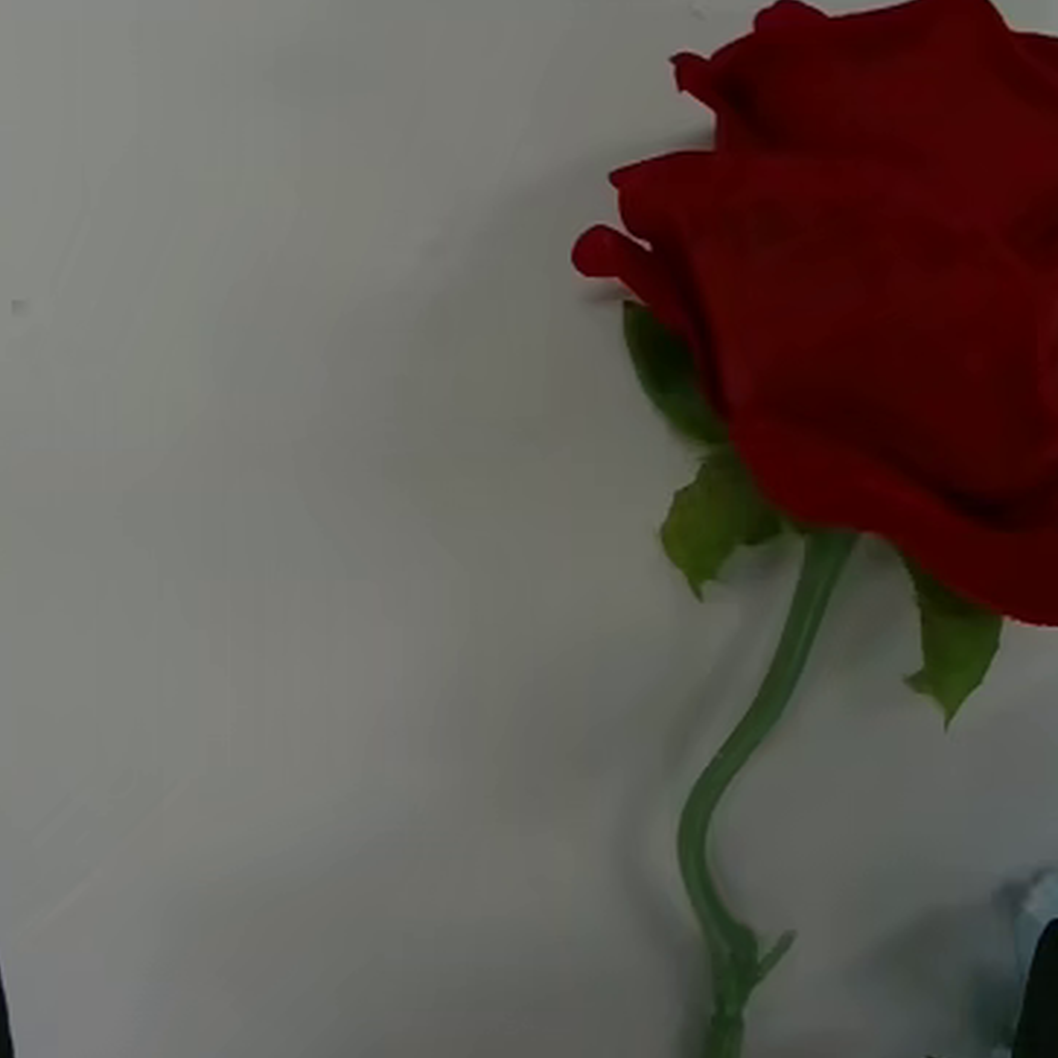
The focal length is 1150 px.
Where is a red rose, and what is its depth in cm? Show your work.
Position in the image: (954, 287)
Endpoints: (818, 526), (1042, 36)
Size in the image = √((1042 - 818)² + (526 - 36)²) = 539 px
Physical size ≈ 6.2 cm
Depth = focal length × physical size / size in the image = 1150 × 6.2 / 539 = 13.2 cm
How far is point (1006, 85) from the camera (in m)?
0.121
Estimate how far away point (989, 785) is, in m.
0.196
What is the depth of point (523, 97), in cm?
18.0
